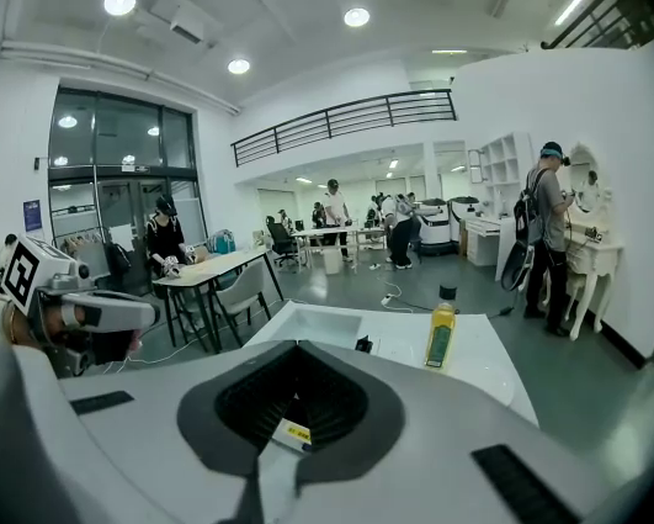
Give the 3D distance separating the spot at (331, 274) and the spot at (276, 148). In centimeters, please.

395.4 cm

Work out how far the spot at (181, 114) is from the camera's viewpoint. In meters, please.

3.329 m

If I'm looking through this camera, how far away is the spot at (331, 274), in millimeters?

3318 mm

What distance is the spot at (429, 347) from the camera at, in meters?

0.395 m

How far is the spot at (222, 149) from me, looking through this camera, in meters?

4.528 m

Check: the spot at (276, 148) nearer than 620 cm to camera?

yes

